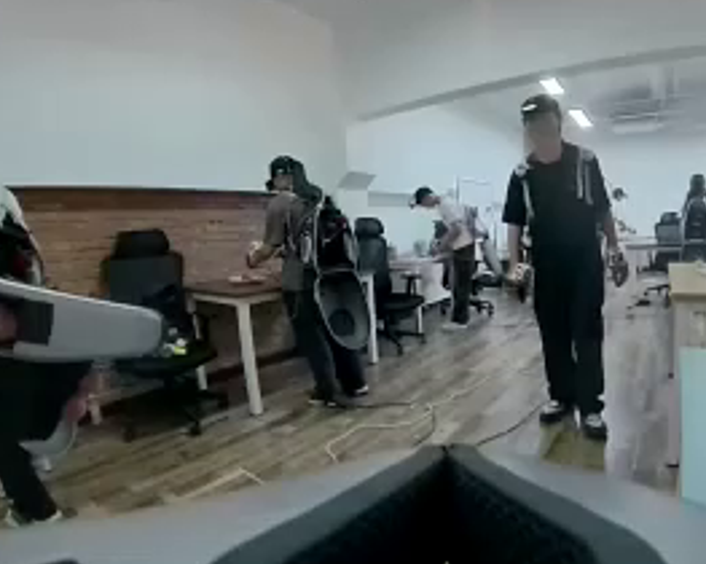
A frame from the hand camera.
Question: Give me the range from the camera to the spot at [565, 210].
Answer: Estimated at 1.62 metres.

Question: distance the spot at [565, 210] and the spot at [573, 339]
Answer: That's roughly 0.63 metres.

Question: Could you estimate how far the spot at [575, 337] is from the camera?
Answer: The depth is 1.70 metres.

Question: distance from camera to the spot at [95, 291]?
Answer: 2.38 metres, roughly.

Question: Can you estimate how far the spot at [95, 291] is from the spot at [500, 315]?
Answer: About 3.60 metres, straight-line.

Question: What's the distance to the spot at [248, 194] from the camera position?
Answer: Around 3.08 metres.

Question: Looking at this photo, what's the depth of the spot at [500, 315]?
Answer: 4.12 metres or so.

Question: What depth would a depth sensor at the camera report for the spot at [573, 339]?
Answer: It's about 1.73 metres away.

